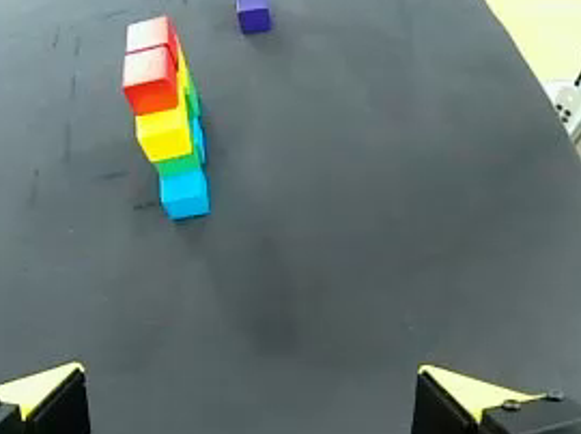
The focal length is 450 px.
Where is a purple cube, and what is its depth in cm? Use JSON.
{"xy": [254, 13], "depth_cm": 41.9}
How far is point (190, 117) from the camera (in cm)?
32.7
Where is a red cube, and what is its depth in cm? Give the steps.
Pixel: (149, 69)
Edges: (122, 86), (177, 75)
Apparent span = √((177 − 122)² + (86 − 75)²) = 56 px
Real span ≈ 3.5 cm
Depth = focal length × real span / apparent span = 450 × 3.5 / 56 = 28.1 cm
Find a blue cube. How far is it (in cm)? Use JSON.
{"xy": [188, 187], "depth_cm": 33.0}
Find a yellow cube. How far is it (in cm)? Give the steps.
Pixel: (164, 132)
Edges: (135, 132), (188, 121)
Apparent span = √((188 − 135)² + (132 − 121)²) = 54 px
Real span ≈ 3.5 cm
Depth = focal length × real span / apparent span = 450 × 3.5 / 54 = 29.2 cm
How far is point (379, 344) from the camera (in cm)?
28.9
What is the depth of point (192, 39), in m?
0.448
